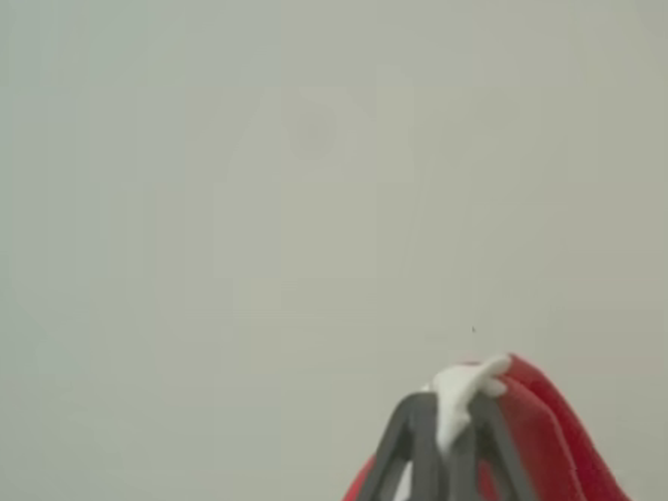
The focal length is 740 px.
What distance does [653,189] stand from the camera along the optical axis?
428 mm

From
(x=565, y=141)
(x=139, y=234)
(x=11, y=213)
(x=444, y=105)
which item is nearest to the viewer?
(x=565, y=141)

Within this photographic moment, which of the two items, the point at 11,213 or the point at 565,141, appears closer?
the point at 565,141

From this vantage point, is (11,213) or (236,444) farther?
(11,213)

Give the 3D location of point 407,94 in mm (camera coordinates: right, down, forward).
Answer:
(50, -104, 508)

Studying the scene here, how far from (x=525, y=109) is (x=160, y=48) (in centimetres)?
30.0

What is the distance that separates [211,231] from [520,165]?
0.953 feet

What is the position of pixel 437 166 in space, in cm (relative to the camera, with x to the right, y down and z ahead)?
(7.1, -5.8, 51.4)

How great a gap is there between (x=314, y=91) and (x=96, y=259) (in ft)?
1.04

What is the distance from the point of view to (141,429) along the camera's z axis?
0.81 metres

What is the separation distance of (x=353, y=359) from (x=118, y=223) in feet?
0.84

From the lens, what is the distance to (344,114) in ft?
1.78

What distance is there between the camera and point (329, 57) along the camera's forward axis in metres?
0.53

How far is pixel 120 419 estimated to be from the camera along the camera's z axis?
0.82 metres

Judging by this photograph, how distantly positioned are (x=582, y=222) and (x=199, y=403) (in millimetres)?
441

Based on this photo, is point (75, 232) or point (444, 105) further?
point (75, 232)

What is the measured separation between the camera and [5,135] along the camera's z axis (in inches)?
30.02

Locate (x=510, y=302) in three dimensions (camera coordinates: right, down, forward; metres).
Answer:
(0.125, 0.037, 0.514)

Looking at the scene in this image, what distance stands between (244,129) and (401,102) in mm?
140

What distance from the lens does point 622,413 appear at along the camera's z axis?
0.49 m

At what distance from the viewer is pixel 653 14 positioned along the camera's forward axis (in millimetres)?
400

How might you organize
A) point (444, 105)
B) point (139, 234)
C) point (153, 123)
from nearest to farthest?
1. point (444, 105)
2. point (153, 123)
3. point (139, 234)

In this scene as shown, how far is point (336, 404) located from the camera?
2.130ft
